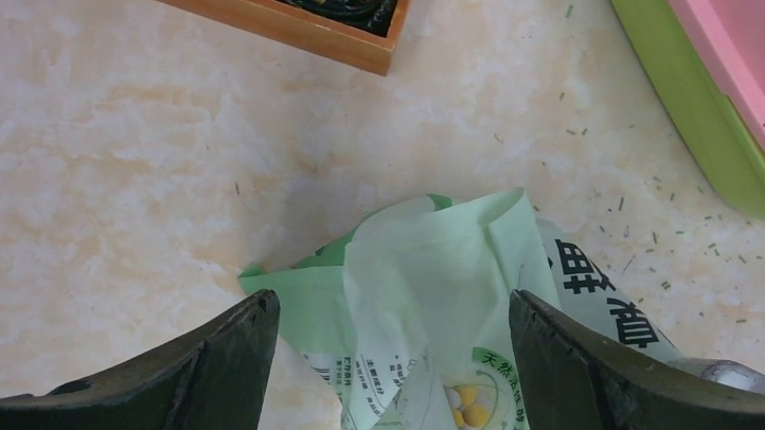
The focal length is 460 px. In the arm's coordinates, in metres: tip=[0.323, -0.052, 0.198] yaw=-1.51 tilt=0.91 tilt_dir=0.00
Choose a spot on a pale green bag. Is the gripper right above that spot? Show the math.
Pale green bag: at (396, 297)
Where the gripper would land: (384, 293)
Error right in the picture ≈ 0.006 m
Error up in the picture ≈ -0.001 m
Picture right, in the arm's axes = (cos(yaw), sin(yaw)) = (cos(-1.51), sin(-1.51)) = (0.061, -0.998)
Picture up, in the arm's axes = (-sin(yaw), cos(yaw)) = (0.998, 0.061)
Move = error right × picture right + error up × picture up = 0.006 × (0.061, -0.998) + (-0.001) × (0.998, 0.061) = (-0.001, -0.006) m
Target = tip + move = (0.323, -0.052) + (-0.001, -0.006) = (0.322, -0.058) m
Length of the move = √((-0.001)² + (-0.006)²) = 0.006 m
Lined up (within 0.02 m)? 0.006 < 0.02, so yes
